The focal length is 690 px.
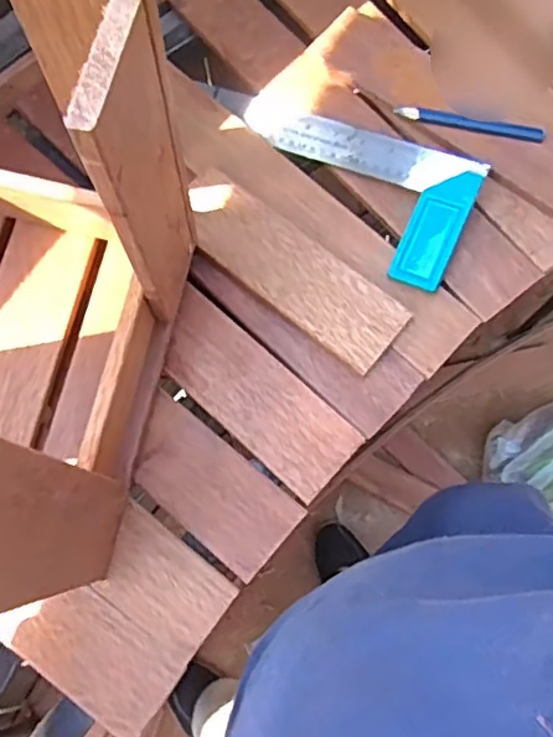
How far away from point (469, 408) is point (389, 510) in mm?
251

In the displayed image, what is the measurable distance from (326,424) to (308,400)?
0.022 meters

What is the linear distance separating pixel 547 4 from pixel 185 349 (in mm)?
454

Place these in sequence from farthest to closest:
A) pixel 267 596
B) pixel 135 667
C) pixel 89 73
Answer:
pixel 267 596 > pixel 135 667 > pixel 89 73

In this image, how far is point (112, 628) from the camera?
0.479m

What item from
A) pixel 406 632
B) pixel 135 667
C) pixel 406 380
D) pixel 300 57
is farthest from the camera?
pixel 300 57

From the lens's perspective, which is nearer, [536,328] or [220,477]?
[220,477]

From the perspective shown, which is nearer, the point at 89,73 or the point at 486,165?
the point at 89,73

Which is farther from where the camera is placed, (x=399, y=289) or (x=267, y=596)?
(x=267, y=596)

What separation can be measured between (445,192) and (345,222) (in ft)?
0.271

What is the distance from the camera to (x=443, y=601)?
1.106 ft

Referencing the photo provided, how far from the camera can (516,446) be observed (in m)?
1.285

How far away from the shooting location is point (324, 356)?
1.735 feet

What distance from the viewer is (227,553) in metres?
0.492

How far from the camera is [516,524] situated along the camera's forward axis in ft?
1.735

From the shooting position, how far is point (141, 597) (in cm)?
48.4

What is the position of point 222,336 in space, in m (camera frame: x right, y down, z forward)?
(-0.042, -0.026, 0.535)

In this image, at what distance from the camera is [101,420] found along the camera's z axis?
43.4 centimetres

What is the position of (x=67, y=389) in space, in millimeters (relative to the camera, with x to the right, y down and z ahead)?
(-153, 14, 505)

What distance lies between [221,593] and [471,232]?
33.8 centimetres

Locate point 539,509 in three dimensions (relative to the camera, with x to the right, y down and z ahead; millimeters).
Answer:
(201, 106, 544)

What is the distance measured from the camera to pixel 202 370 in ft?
1.732

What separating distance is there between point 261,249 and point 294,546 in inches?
34.55
